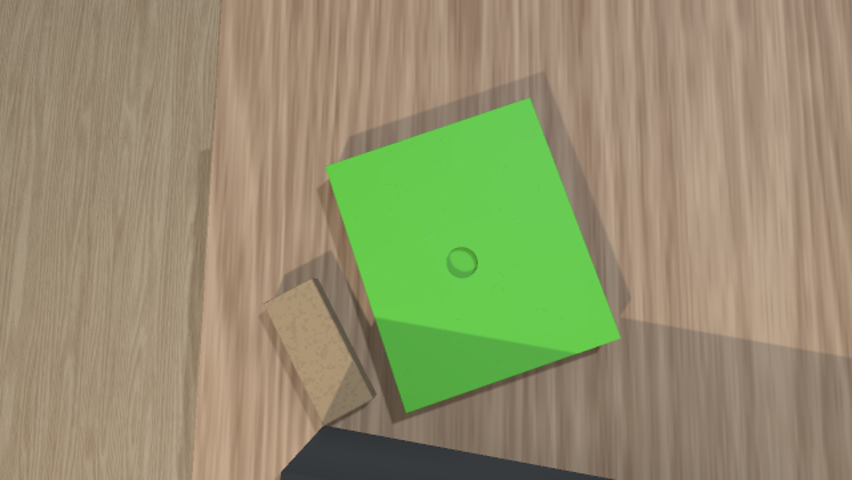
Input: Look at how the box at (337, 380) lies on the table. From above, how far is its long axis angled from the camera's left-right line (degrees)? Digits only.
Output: 62
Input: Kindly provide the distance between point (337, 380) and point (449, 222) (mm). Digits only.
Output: 125
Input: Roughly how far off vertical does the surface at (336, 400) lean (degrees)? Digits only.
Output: 90
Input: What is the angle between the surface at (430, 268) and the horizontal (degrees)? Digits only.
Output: 0
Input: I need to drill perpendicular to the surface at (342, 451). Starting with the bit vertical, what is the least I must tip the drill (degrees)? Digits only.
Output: 90
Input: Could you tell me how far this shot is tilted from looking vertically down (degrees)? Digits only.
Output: 7
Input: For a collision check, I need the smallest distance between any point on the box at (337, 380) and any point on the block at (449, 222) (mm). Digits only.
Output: 17
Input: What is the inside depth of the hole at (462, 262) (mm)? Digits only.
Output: 5
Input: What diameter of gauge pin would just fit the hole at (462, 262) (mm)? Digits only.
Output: 20
